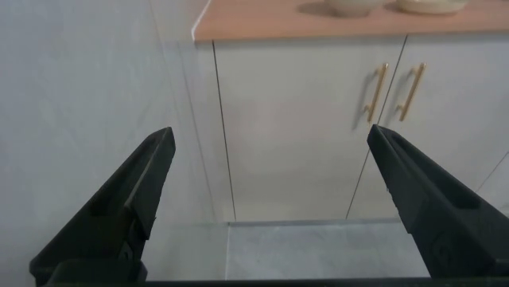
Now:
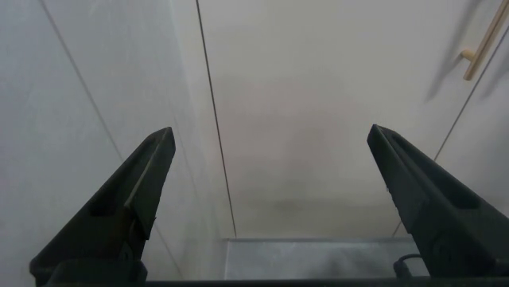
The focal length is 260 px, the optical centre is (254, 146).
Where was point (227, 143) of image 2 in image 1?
[232, 157]
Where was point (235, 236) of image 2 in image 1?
[235, 219]
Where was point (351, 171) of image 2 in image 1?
[312, 172]
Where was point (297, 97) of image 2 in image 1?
[274, 130]
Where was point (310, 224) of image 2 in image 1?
[289, 209]
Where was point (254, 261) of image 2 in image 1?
[250, 238]
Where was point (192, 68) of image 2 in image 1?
[213, 116]
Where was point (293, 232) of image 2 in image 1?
[277, 216]
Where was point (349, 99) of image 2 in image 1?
[305, 131]
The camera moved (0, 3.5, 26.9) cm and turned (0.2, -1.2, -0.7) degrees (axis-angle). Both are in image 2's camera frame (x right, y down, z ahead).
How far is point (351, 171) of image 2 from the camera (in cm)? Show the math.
In image 1: (312, 172)
Lens distortion: small
With the camera's turn undone = (312, 172) rotated by (-0.2, 1.2, 0.7) degrees = (317, 174)
Parallax in x = 317 − 351 = -34 px
Pixels from centre = 317 − 254 = 63 px
Depth = (focal length × move right − pixels from centre × move ahead) / parallax = (260 × 0 − 63 × 26.9) / (-34) = (0 − 1694.7) / (-34) = -1694.7 / (-34) = 49.8 cm
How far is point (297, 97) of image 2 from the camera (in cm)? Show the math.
In image 1: (274, 130)
Lens distortion: small
With the camera's turn undone = (274, 130) rotated by (-0.2, 1.2, 0.7) degrees = (280, 131)
Parallax in y = 131 − 97 = 34 px
Pixels from centre = 131 − 146 = -15 px
Depth = (focal length × move down − pixels from centre × move ahead) / parallax = (260 × 3.5 − (-15) × 26.9) / 34 = (910 − (-403.5)) / 34 = 1313.5 / 34 = 38.6 cm
